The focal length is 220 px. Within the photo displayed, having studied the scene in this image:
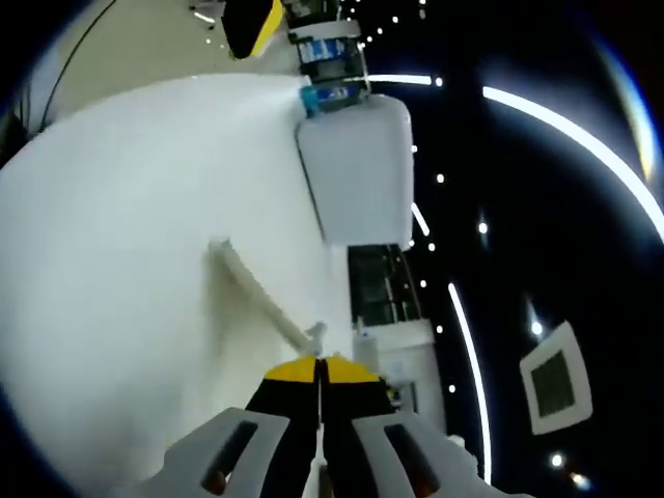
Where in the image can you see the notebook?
(259, 297)

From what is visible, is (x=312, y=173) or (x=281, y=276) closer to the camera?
(x=281, y=276)

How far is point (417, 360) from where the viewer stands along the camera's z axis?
14.893 ft

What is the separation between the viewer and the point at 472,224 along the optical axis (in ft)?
9.838

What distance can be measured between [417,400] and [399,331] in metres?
1.811

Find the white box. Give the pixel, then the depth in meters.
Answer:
(358, 171), 0.456 meters

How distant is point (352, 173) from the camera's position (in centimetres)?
46.2

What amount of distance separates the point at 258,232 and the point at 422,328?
217.64 inches

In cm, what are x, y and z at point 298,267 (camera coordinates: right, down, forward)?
(-4.2, 1.7, 33.7)

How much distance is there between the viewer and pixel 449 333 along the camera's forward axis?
13.813ft

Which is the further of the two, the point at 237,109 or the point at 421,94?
the point at 421,94

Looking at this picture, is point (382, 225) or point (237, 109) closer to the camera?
point (237, 109)

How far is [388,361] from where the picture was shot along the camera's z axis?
4693 millimetres

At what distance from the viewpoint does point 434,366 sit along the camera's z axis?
4328 mm

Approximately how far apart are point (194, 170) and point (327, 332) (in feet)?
1.436

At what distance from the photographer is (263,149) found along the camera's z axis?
0.245 meters

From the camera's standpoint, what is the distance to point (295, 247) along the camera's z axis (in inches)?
13.10

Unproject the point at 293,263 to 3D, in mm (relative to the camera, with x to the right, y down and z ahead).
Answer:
(-46, 9, 312)

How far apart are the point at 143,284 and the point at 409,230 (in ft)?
1.891
